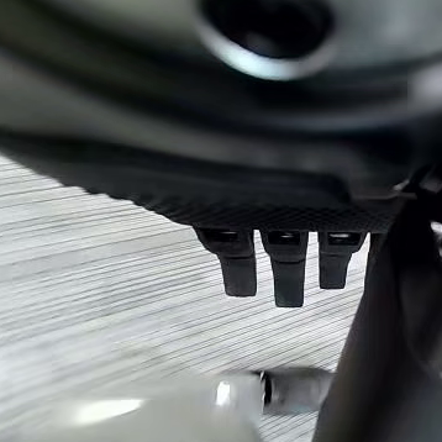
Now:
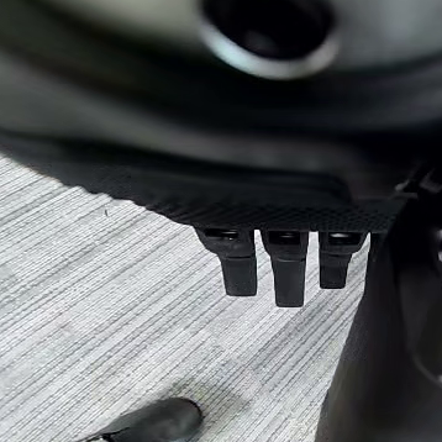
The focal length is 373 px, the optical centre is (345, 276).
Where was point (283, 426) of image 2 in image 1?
hidden
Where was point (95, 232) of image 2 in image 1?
hidden
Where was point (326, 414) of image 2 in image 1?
on the gripper
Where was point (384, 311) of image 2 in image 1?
on the gripper
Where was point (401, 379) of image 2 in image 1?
on the gripper
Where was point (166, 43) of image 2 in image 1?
on the gripper
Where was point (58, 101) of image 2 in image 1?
on the gripper
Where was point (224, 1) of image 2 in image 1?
on the gripper
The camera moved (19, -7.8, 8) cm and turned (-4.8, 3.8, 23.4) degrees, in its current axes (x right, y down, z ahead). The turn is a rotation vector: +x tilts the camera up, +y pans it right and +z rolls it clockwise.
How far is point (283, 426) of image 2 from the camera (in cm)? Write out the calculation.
In image 1: hidden, so can't triangulate
Depth by eye ≈ 64.5 cm
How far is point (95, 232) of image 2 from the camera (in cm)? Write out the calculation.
In image 1: hidden, so can't triangulate
Depth by eye ≈ 59.4 cm
